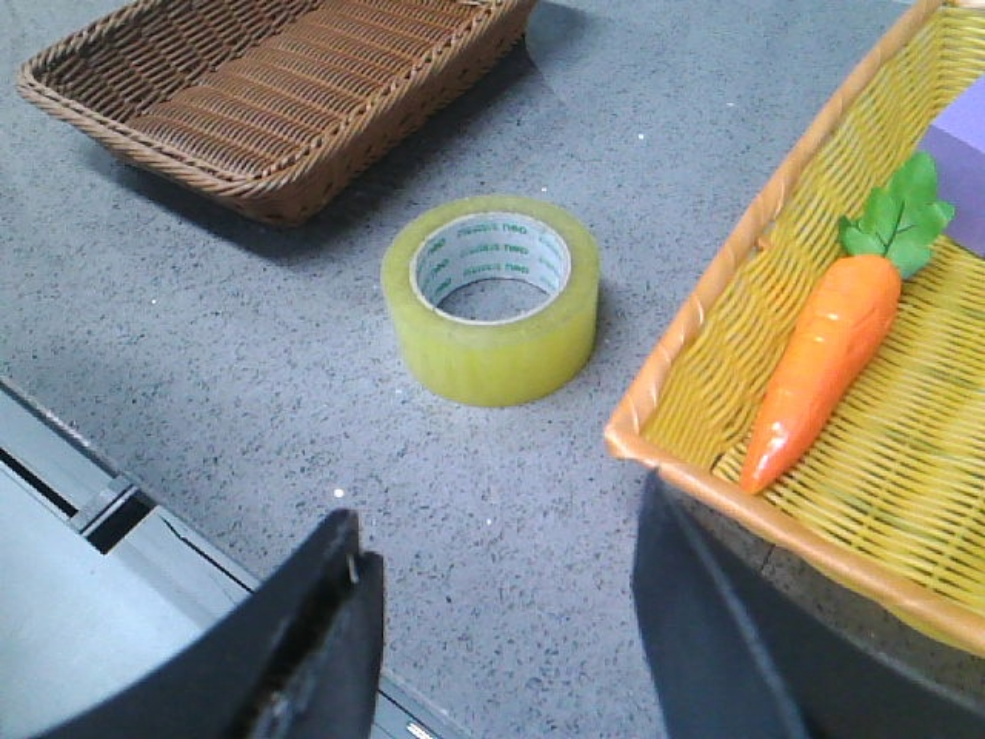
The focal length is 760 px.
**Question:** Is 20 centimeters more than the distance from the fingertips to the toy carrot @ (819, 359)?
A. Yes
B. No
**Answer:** B. No

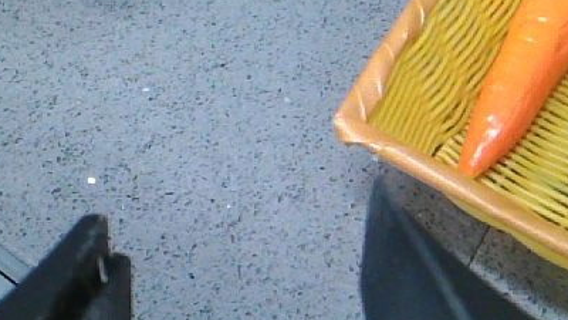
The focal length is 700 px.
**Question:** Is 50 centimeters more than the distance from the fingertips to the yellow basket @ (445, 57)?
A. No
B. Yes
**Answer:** B. Yes

